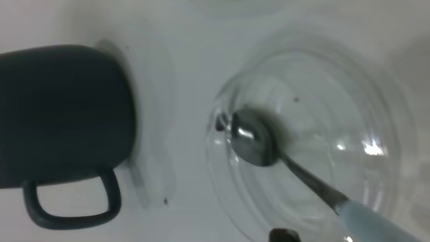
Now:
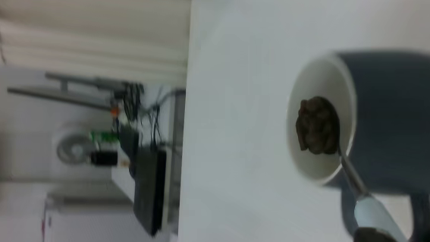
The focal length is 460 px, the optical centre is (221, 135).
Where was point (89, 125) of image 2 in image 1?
out of view
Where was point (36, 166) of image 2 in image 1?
out of view
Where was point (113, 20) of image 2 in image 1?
out of view
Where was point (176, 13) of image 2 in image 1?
out of view
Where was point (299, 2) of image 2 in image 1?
[18, 34]
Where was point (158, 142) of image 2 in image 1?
out of view
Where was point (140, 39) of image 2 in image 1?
out of view
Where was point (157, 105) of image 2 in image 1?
out of view
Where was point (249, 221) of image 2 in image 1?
out of view
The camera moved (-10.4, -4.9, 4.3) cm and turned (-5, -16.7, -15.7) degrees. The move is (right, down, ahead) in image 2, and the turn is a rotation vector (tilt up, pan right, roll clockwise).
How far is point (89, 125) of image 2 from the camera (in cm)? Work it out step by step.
Same point in image 1: out of view, so can't triangulate
Depth ≈ 252.5 cm
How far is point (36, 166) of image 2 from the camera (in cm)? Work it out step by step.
Same point in image 1: out of view, so can't triangulate
Depth ≈ 246.7 cm
